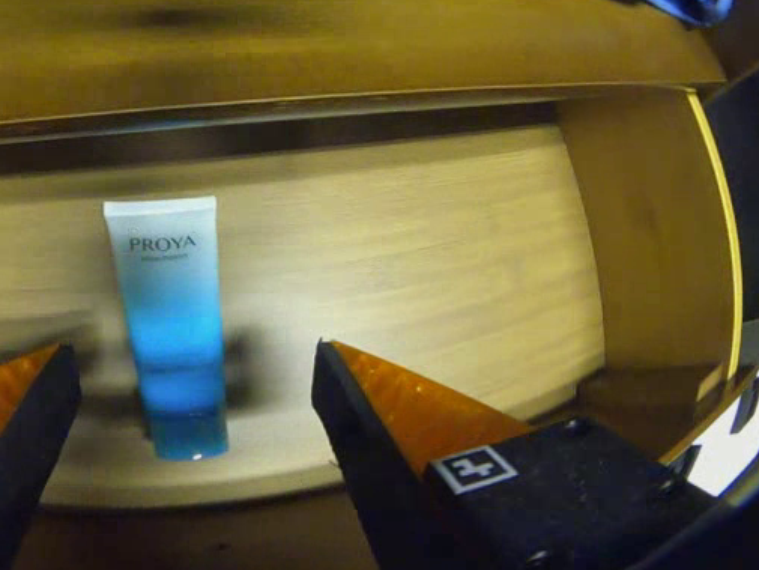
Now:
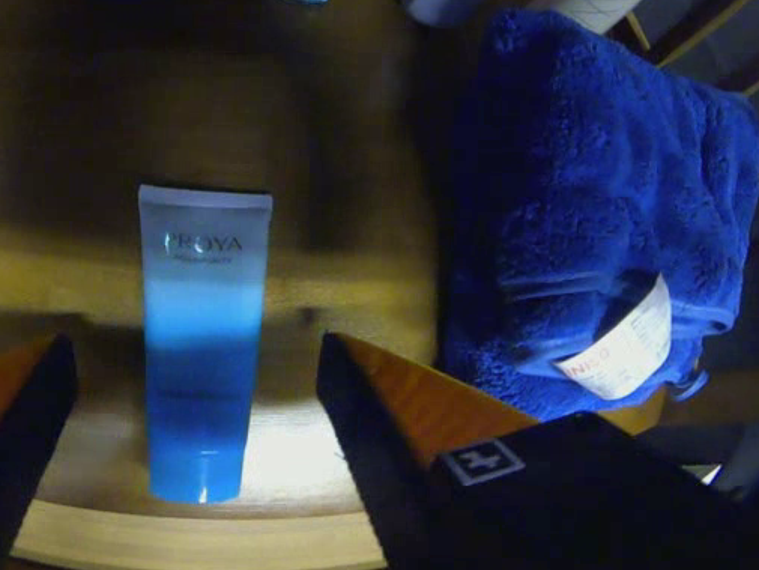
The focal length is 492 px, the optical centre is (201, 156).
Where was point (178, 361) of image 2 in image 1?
moved
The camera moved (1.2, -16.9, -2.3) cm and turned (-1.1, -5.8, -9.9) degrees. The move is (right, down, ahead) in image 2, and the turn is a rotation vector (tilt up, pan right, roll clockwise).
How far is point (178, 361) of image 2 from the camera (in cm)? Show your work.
Same point in image 1: it moved, so can't triangulate
Estimated depth ≈ 14.0 cm
